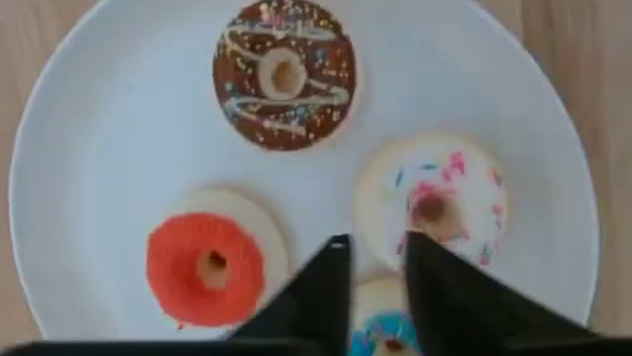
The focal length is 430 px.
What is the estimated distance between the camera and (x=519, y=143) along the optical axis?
13.2 cm

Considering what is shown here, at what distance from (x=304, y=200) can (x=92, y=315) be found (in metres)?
0.094

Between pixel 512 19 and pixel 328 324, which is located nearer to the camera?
pixel 328 324

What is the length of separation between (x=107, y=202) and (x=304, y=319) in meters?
0.124

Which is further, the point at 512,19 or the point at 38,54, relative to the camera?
the point at 38,54

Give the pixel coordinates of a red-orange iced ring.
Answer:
(208, 270)

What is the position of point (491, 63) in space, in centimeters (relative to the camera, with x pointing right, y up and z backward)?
(5.3, 3.4, -12.6)

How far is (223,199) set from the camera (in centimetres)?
15.2

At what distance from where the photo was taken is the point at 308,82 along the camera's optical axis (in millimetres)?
135

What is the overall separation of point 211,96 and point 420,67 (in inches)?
2.81

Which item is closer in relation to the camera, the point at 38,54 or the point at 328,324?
the point at 328,324

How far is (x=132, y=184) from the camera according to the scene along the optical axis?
16.1 centimetres

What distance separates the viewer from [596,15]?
13.1cm

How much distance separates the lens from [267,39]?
135mm

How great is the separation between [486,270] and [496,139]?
1.78 inches

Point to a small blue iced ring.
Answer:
[387,354]

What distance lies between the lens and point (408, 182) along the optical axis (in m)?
0.139

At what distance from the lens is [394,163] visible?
5.51 inches

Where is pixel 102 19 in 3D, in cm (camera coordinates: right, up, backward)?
(-6.9, 5.1, -14.0)
